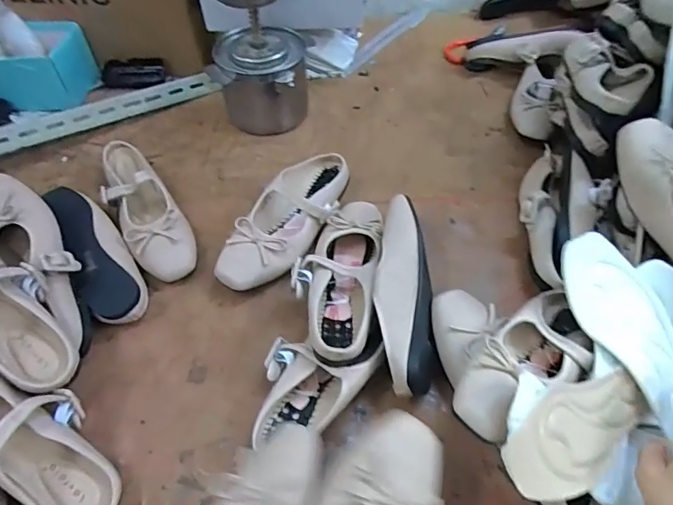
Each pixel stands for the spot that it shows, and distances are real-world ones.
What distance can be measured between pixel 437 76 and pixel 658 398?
63.9 centimetres

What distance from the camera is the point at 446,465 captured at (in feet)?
1.426

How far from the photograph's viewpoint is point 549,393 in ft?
1.216

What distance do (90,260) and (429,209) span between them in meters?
0.432

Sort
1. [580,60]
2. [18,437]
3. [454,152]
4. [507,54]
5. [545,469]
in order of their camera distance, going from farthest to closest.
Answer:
1. [507,54]
2. [454,152]
3. [580,60]
4. [18,437]
5. [545,469]

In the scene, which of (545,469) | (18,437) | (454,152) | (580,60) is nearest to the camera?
(545,469)

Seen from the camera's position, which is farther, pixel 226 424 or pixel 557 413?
pixel 226 424

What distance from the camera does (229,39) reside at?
2.231 feet

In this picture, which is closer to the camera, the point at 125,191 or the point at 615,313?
the point at 615,313

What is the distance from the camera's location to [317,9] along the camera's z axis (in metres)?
0.789

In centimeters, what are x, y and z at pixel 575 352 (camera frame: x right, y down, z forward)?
(22.6, 9.5, 43.0)

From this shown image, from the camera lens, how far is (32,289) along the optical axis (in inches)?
17.91

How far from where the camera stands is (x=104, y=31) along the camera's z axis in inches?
30.56

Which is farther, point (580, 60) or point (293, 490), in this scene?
point (580, 60)

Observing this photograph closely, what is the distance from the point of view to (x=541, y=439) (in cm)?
34.7

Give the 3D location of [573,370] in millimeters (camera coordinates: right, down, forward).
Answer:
(221, 110, 426)

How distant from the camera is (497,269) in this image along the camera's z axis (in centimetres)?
57.2

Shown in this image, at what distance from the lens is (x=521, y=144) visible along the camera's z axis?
735 millimetres

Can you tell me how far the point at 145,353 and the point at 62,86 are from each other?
19.28 inches

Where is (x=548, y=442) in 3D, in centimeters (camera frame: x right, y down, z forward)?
(16.3, 14.6, 34.9)

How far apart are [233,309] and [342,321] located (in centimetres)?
13.6

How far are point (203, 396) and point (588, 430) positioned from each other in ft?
1.200

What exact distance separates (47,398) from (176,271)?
0.189m
